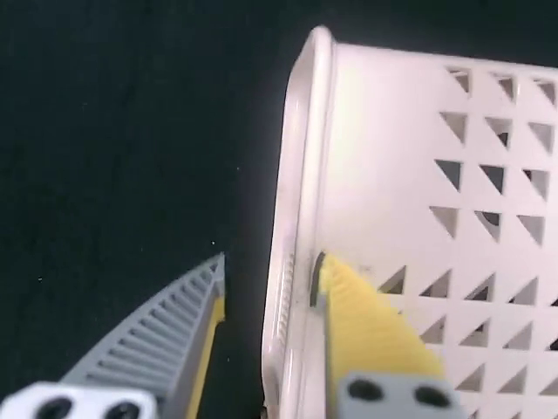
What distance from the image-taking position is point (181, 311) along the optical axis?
0.10 metres

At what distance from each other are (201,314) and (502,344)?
0.12 meters

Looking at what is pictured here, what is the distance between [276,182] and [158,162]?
5.6 cm

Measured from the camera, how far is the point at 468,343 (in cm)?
14.7

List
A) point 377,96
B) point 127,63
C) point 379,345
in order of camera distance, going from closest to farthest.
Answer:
point 379,345
point 377,96
point 127,63

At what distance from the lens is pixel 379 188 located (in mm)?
146

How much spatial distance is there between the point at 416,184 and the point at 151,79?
12.4 centimetres

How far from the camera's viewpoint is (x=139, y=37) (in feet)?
0.59

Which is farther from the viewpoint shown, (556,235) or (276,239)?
(276,239)

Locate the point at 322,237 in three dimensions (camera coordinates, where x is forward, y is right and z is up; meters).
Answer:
(0.146, 0.020, -0.012)

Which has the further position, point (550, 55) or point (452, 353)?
point (550, 55)

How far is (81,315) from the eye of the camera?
0.619ft

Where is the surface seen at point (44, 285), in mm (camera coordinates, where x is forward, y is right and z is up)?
(186, -105, -38)

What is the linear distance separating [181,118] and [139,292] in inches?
3.34

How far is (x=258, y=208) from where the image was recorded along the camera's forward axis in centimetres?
19.0

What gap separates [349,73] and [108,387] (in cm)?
12.1

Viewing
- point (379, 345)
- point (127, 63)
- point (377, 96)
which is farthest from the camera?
point (127, 63)

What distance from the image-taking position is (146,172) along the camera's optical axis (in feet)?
0.61

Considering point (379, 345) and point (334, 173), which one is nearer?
point (379, 345)

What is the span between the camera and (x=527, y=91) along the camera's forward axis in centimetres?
14.5

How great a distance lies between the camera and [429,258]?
0.484 ft

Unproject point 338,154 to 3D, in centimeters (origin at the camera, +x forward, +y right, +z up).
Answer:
(14.5, 2.5, 1.8)

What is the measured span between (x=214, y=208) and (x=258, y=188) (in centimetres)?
2.3
